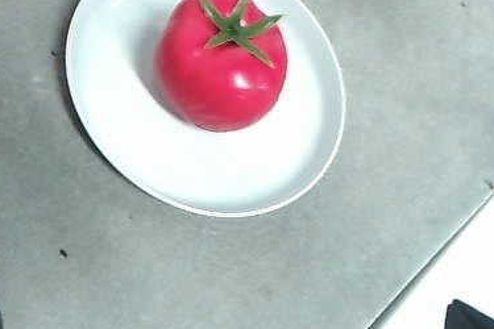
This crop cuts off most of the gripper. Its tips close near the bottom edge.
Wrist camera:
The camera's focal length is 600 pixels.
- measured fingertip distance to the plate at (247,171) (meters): 0.27
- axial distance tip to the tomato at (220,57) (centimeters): 23
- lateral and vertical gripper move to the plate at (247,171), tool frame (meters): right: 0.01, down: 0.06
